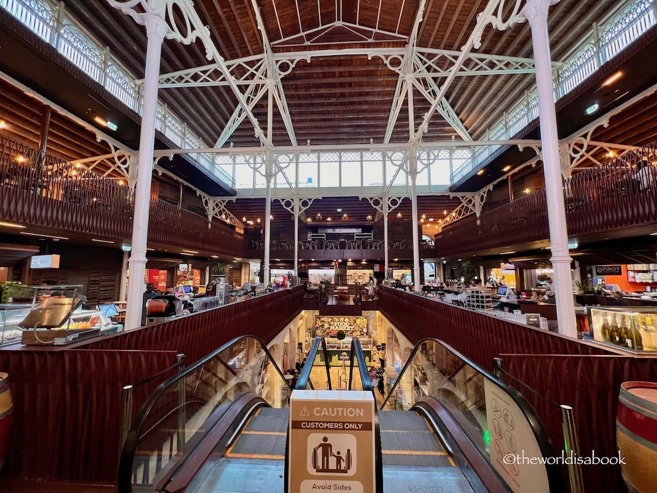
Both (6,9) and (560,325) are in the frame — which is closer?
(560,325)

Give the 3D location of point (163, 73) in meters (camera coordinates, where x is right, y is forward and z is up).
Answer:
(-5.86, 9.94, 6.13)

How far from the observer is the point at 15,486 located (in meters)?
2.50

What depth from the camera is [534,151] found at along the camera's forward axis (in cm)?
1026

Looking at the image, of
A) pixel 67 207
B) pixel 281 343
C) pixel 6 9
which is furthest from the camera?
pixel 281 343

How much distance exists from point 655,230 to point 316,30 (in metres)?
11.7

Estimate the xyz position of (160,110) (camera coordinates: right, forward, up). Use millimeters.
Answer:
(-6371, 10641, 5177)

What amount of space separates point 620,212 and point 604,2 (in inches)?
212

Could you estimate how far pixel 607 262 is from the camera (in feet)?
32.3

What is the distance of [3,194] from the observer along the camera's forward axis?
5.28m

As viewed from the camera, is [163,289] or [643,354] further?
[163,289]

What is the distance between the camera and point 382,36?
1039cm

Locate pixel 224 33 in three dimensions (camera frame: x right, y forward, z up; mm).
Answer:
(-3363, 9039, 6881)

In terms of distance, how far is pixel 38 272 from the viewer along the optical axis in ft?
26.9

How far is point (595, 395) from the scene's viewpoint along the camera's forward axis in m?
2.59

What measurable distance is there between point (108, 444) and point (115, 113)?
28.4 ft

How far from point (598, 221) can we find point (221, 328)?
890 cm

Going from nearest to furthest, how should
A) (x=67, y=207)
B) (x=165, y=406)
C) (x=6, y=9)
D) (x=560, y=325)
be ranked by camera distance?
(x=165, y=406) → (x=560, y=325) → (x=6, y=9) → (x=67, y=207)

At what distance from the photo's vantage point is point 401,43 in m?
9.91

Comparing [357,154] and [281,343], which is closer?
[281,343]

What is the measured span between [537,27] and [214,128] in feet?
45.5

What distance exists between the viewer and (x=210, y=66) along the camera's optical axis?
7547mm

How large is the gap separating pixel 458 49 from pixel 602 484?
37.1ft
